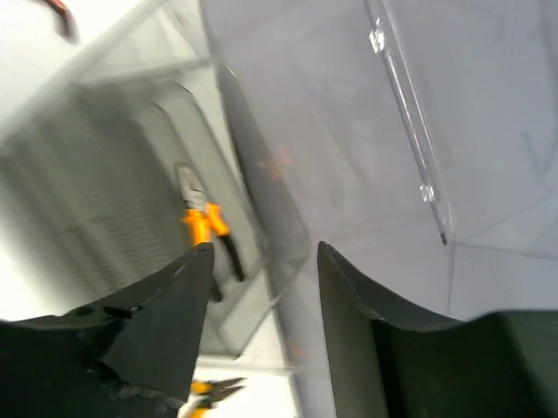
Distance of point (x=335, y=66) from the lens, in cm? 48.9
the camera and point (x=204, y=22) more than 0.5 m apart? yep
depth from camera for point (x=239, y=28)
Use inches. 22.4
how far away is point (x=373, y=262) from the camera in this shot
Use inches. 19.3
